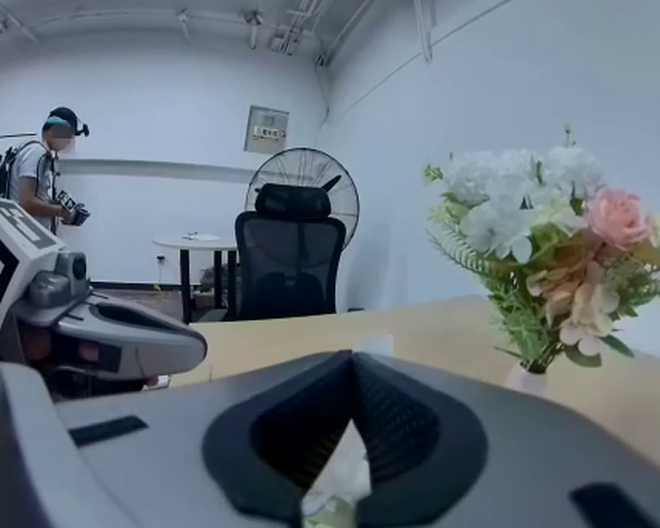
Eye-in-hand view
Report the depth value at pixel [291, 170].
I'd estimate 1.41 m.

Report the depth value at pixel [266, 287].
I'd estimate 1.06 m.

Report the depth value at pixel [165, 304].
I'd estimate 2.23 m.

